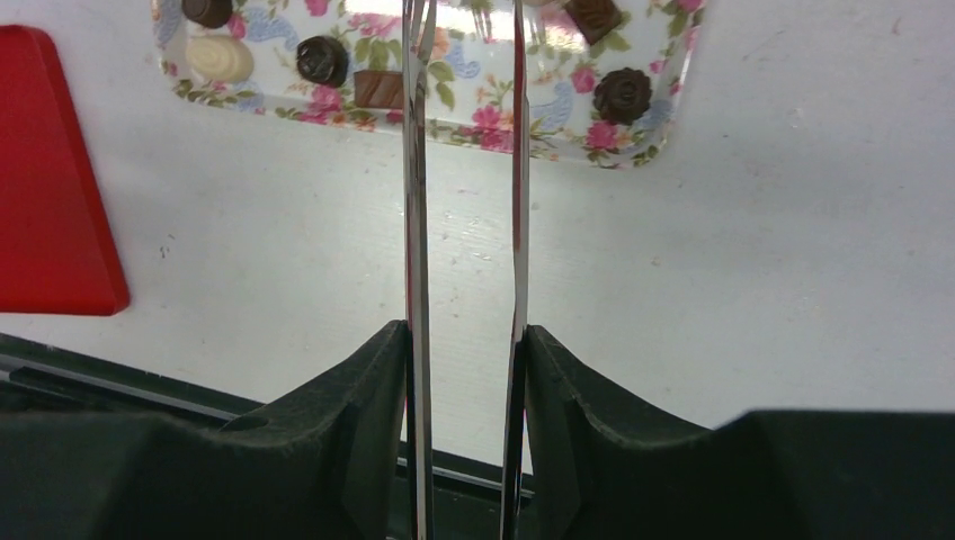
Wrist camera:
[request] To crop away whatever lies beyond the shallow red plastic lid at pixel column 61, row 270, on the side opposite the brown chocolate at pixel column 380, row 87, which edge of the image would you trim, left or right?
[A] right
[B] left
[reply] [B] left
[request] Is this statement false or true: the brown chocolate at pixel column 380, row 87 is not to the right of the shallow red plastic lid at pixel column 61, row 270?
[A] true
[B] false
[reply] [B] false
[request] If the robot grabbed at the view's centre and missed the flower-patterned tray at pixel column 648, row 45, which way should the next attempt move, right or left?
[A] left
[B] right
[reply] [B] right
